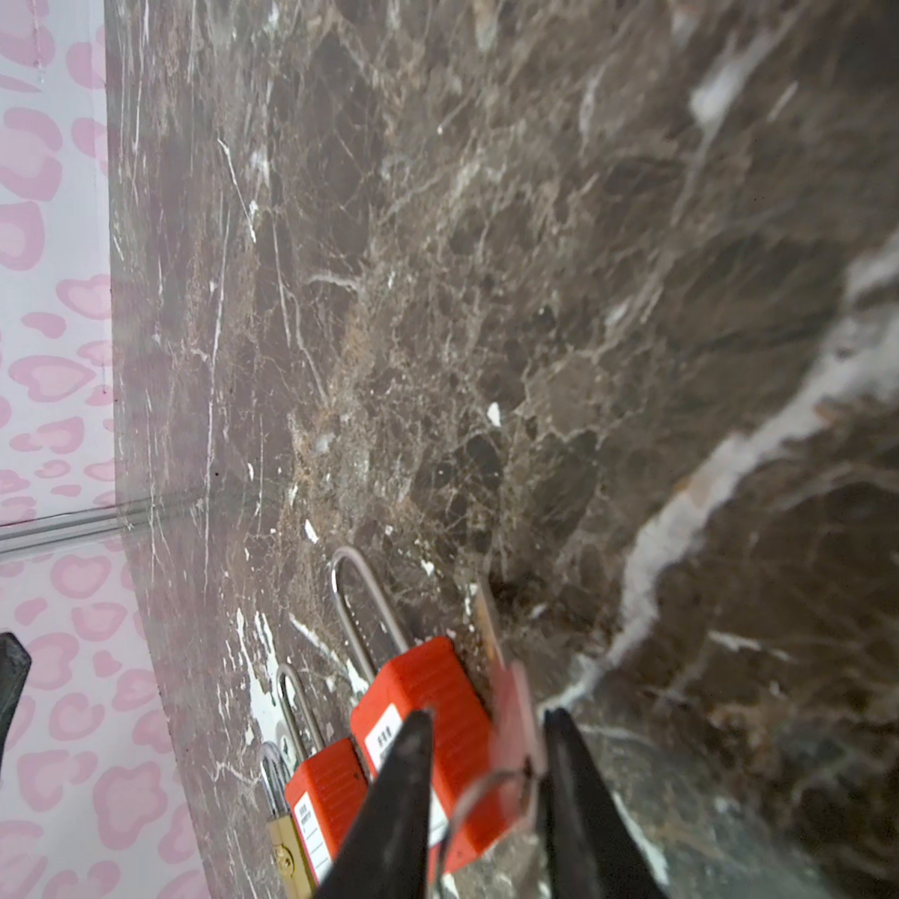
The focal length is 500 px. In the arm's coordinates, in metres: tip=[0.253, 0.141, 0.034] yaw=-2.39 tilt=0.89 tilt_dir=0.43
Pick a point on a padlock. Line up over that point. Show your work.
Padlock: at (419, 679)
Going straight down, the gripper lands at: (565, 680)
Gap right in the image ~ -0.036 m
Gap up in the image ~ -0.012 m
Image right, in the arm's axes = (cos(yaw), sin(yaw)) = (cos(-2.39), sin(-2.39)) = (-0.731, -0.683)
Image up, in the arm's axes = (-sin(yaw), cos(yaw)) = (0.683, -0.731)
Move = gap right * image right + gap up * image up = -0.036 * (-0.731, -0.683) + (-0.012) * (0.683, -0.731) = (0.018, 0.033) m
Target = tip + move = (0.253, 0.141) + (0.018, 0.033) = (0.271, 0.174) m
Distance to move = sqrt(0.018**2 + 0.033**2) = 0.038 m
Lined up before moving (within 0.02 m)? 0.038 >= 0.02, so no
